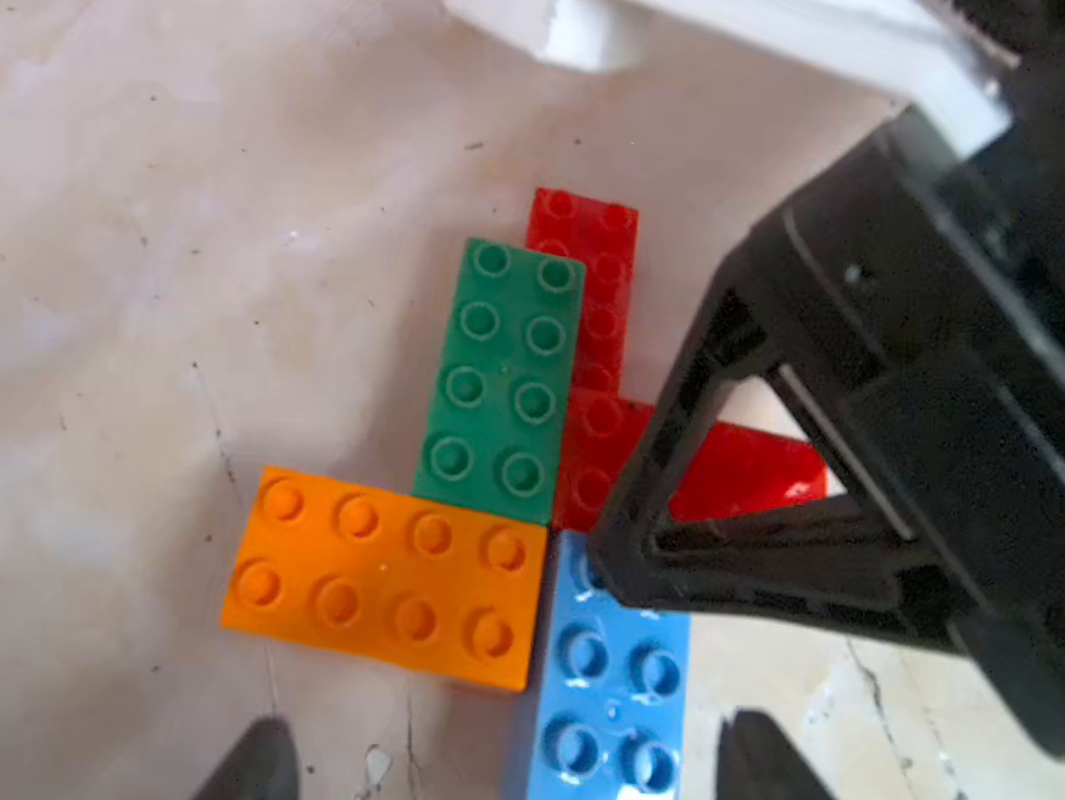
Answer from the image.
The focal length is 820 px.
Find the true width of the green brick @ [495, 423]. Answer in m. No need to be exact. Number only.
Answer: 0.03
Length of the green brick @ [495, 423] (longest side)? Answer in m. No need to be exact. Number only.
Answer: 0.06
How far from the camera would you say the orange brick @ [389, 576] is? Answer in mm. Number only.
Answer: 171
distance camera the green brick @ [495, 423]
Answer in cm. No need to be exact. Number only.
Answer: 19
